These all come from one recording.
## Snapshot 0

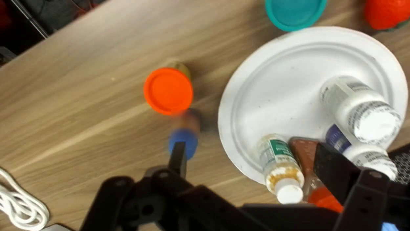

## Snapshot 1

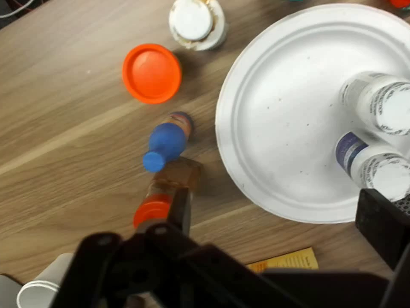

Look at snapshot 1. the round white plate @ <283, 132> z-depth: 328 mm.
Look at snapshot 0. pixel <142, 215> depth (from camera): 112 mm.
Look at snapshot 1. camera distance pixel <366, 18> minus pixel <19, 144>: -100 mm.
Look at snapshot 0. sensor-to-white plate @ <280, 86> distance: 295 mm.
